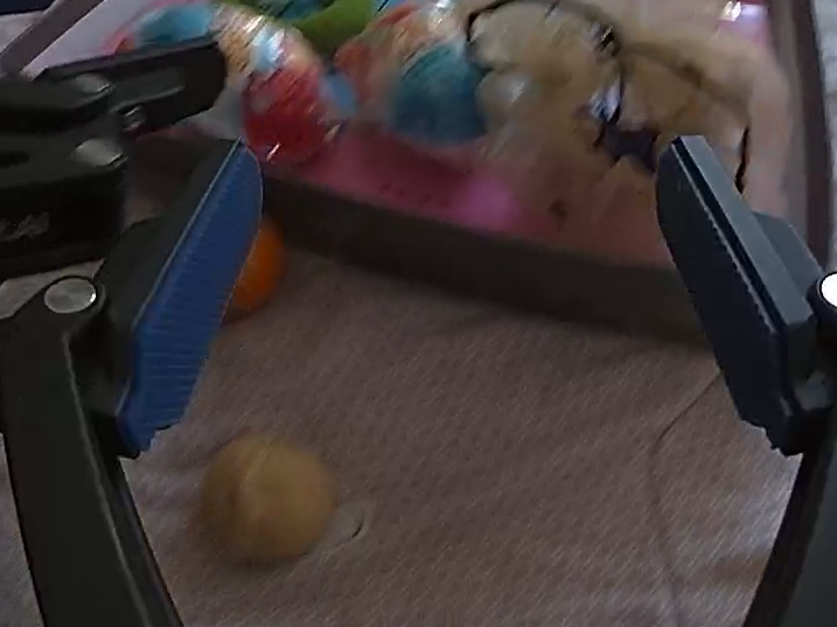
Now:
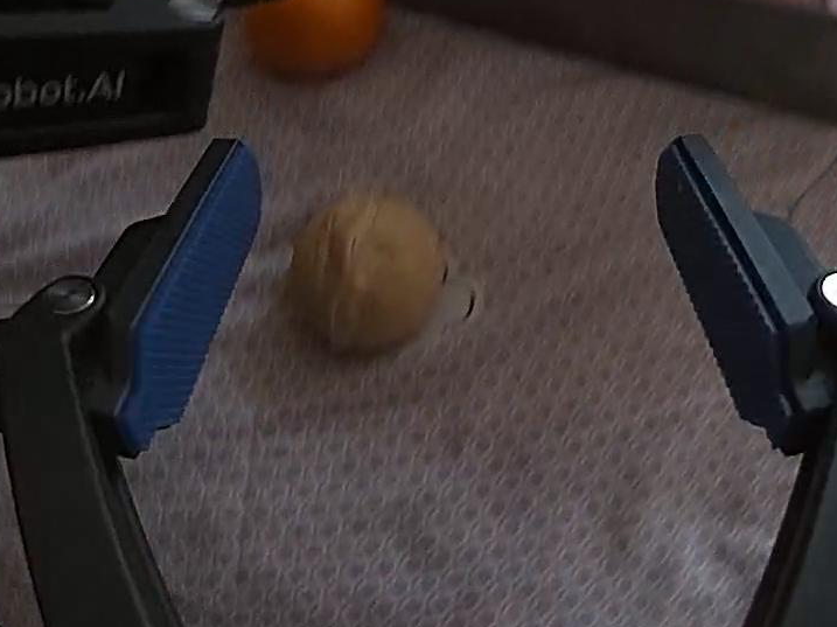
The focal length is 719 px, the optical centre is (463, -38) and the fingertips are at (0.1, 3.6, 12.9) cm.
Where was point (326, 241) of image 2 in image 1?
[225, 480]
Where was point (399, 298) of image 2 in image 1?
[290, 528]
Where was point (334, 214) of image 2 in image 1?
[233, 454]
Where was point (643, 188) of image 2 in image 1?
[518, 423]
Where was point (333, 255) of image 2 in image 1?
[231, 491]
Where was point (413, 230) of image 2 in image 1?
[301, 472]
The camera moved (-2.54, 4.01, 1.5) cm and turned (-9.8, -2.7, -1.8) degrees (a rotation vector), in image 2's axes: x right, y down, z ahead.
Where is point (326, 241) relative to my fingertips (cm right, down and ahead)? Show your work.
In image 1: (225, 480)
Lens distortion: too large to triangulate
Depth ≈ 14.0 cm
Right of the camera ≈ -2.9 cm
Down from the camera ≈ 5.8 cm
Offset = (right, down, depth) − fingertips = (-2.9, 5.8, 14.0) − (0.1, 3.6, 12.9) = (-3.0, 2.2, 1.1) cm
Between the fingers? no
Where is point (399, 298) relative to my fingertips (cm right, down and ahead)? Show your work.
In image 1: (290, 528)
Lens distortion: too large to triangulate
Depth ≈ 13.5 cm
Right of the camera ≈ -1.3 cm
Down from the camera ≈ 6.9 cm
Offset = (right, down, depth) − fingertips = (-1.3, 6.9, 13.5) − (0.1, 3.6, 12.9) = (-1.4, 3.3, 0.6) cm
Between the fingers? no
